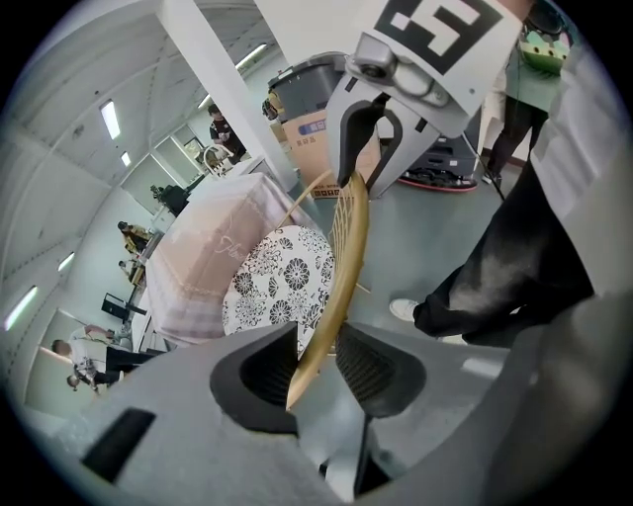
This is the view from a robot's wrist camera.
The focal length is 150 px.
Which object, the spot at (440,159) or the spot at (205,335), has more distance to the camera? the spot at (440,159)
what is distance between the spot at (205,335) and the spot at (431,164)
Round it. approximately 150 cm
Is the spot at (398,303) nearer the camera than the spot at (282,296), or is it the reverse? the spot at (282,296)
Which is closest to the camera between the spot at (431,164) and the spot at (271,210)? the spot at (271,210)
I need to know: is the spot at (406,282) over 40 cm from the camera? yep
